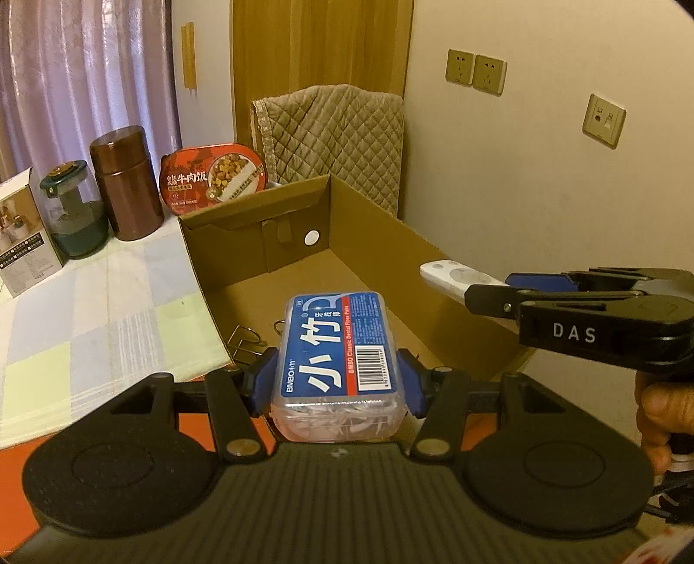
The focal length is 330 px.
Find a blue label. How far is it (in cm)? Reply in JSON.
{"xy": [341, 347], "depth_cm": 14.1}
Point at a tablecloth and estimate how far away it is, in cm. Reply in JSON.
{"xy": [109, 303], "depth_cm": 39.3}
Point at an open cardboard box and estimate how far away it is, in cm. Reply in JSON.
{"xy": [260, 225], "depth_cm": 40.7}
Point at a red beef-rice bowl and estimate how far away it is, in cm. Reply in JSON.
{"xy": [215, 175], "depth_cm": 54.0}
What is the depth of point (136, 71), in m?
0.942
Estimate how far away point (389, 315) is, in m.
0.413
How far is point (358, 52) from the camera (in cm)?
66.2
